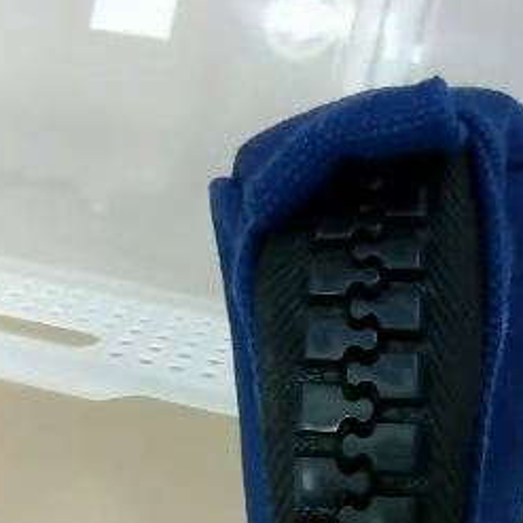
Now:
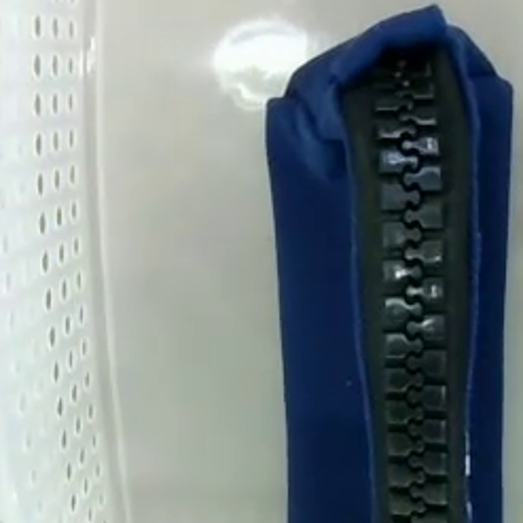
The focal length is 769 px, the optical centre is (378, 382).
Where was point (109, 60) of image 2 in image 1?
out of view
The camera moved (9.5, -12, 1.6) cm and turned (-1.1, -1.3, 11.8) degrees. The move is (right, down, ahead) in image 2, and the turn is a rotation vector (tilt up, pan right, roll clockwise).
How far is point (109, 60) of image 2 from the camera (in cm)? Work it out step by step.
In image 1: out of view, so can't triangulate
Depth ≈ 22.9 cm
